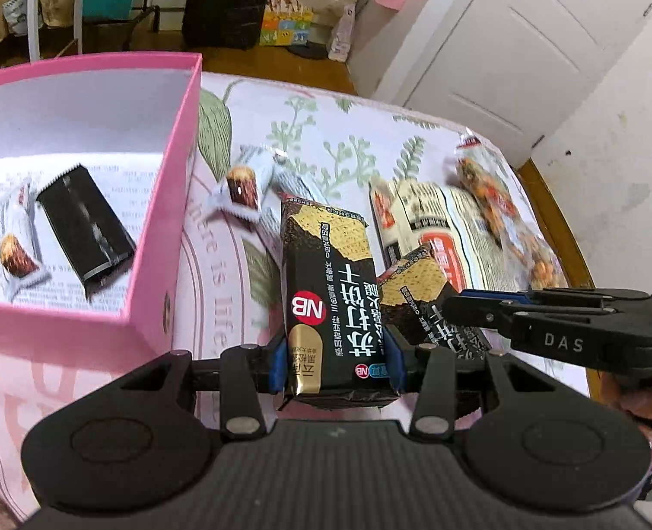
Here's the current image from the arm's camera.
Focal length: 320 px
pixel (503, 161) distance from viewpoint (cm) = 52.3
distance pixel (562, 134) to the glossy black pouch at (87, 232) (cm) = 188.9
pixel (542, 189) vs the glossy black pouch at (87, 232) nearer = glossy black pouch at (87, 232)
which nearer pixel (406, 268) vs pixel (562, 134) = pixel (406, 268)
